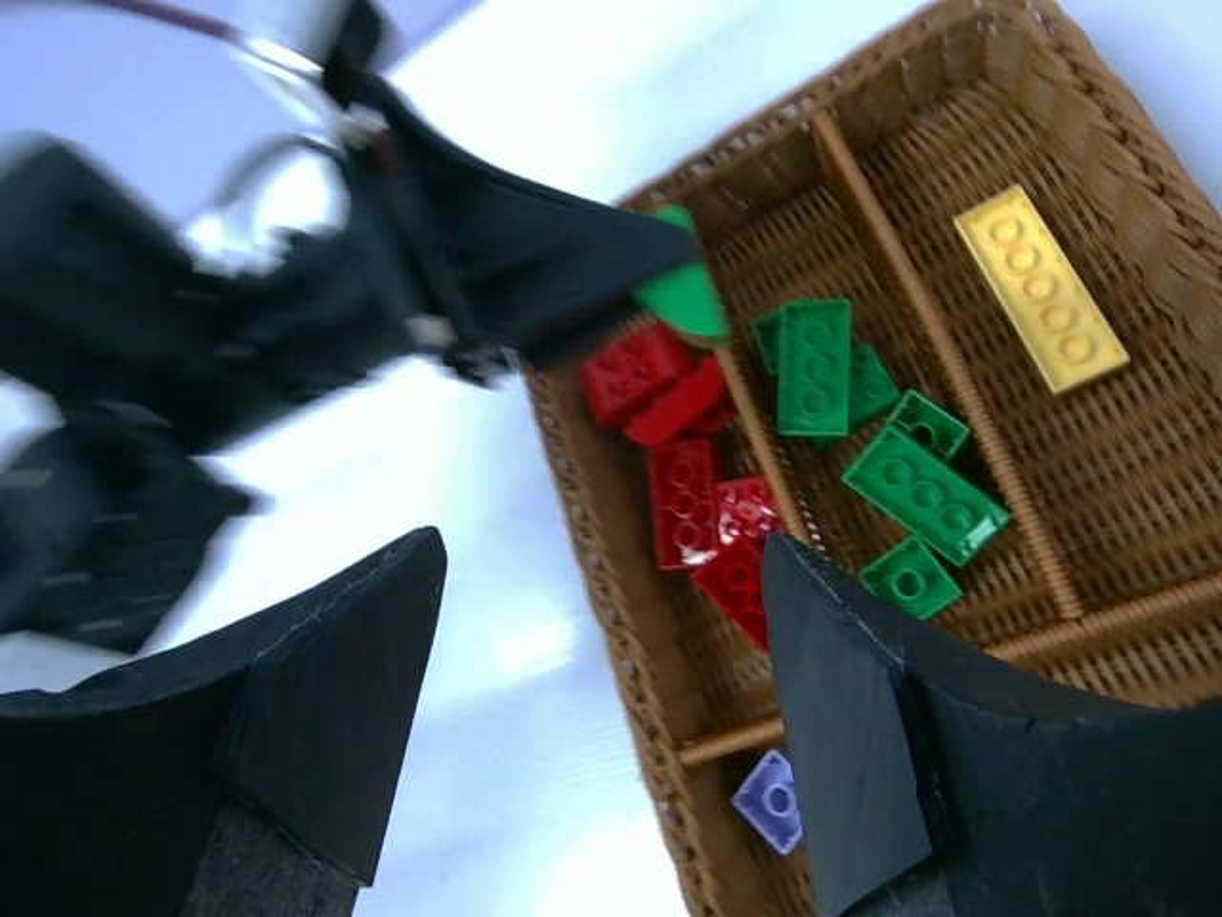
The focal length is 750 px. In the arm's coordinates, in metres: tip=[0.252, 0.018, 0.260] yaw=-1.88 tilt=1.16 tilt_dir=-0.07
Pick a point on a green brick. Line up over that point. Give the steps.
Green brick: pixel (905, 577)
Going straight down, the gripper lands at: (863, 595)
Gap right in the picture ~ 0.024 m
Gap up in the picture ~ 0.007 m
Picture right, in the arm's axes = (cos(yaw), sin(yaw)) = (cos(-1.88), sin(-1.88)) = (-0.304, -0.953)
Picture up, in the arm's axes = (-sin(yaw), cos(yaw)) = (0.953, -0.304)
Move = gap right * picture right + gap up * picture up = 0.024 * (-0.304, -0.953) + 0.007 * (0.953, -0.304) = (-0.001, -0.025) m
Target = tip + move = (0.252, 0.018) + (-0.001, -0.025) = (0.251, -0.007) m
Distance to move = sqrt((-0.001)**2 + (-0.025)**2) = 0.025 m
Lined up before the move (within 0.02 m)? 0.025 >= 0.02, so no
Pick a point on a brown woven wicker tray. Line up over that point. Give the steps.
Brown woven wicker tray: pixel (867, 218)
Going straight down, the gripper lands at: (863, 595)
Gap right in the picture ~ 0.025 m
Gap up in the picture ~ 0.163 m
Picture right, in the arm's axes = (cos(yaw), sin(yaw)) = (cos(-1.88), sin(-1.88)) = (-0.304, -0.953)
Picture up, in the arm's axes = (-sin(yaw), cos(yaw)) = (0.953, -0.304)
Move = gap right * picture right + gap up * picture up = 0.025 * (-0.304, -0.953) + 0.163 * (0.953, -0.304) = (0.148, -0.073) m
Target = tip + move = (0.252, 0.018) + (0.148, -0.073) = (0.400, -0.055) m
Distance to move = sqrt(0.148**2 + (-0.073)**2) = 0.165 m
Lined up before the move (within 0.02 m)? 0.165 >= 0.02, so no
